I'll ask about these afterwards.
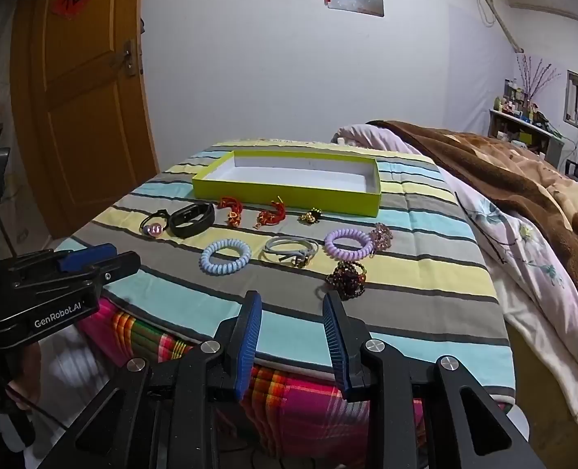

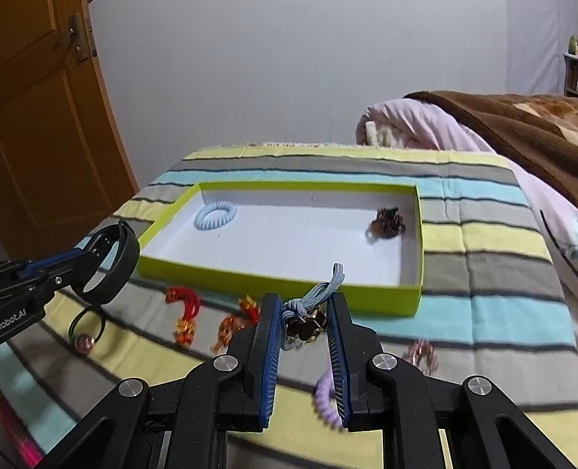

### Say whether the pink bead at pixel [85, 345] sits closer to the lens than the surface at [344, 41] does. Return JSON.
{"estimate": true}

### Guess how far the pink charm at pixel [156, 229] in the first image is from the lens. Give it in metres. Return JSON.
{"estimate_m": 0.296}

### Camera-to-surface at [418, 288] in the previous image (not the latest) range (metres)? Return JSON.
{"estimate_m": 0.212}

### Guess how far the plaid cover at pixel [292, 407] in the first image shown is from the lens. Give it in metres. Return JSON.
{"estimate_m": 0.136}

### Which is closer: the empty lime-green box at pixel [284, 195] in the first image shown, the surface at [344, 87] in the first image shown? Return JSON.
{"estimate": "empty lime-green box at pixel [284, 195] in the first image shown"}

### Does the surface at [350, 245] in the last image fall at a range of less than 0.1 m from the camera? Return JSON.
{"estimate": false}

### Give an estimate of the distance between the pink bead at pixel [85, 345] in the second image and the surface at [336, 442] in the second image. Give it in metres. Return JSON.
{"estimate_m": 0.230}

